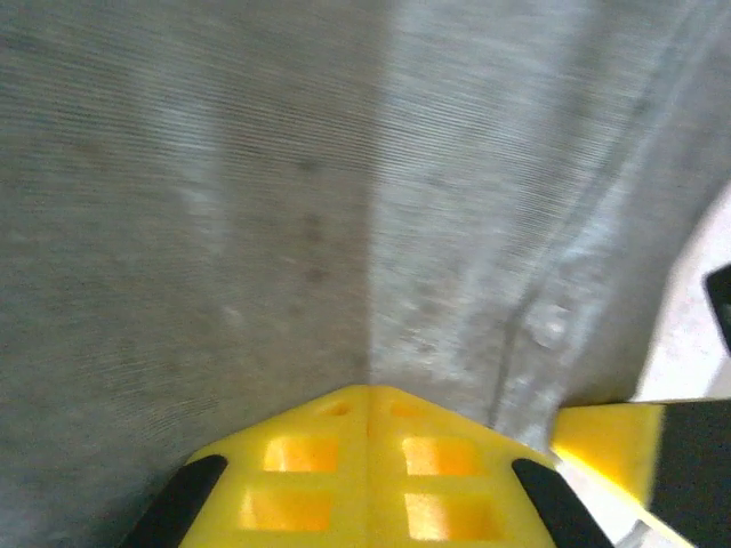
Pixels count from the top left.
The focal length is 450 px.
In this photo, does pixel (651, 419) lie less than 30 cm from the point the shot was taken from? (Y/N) Y
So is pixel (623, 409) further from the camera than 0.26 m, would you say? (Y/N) N
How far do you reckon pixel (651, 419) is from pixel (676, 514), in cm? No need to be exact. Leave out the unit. 3
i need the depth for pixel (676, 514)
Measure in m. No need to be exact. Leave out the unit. 0.14
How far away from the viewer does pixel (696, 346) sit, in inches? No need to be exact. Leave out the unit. 15
